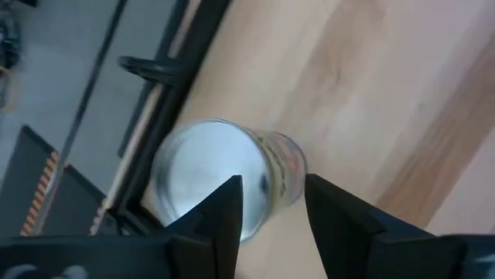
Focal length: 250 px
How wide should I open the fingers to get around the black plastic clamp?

2 centimetres

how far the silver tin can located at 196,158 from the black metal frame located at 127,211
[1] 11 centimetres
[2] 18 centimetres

[2]

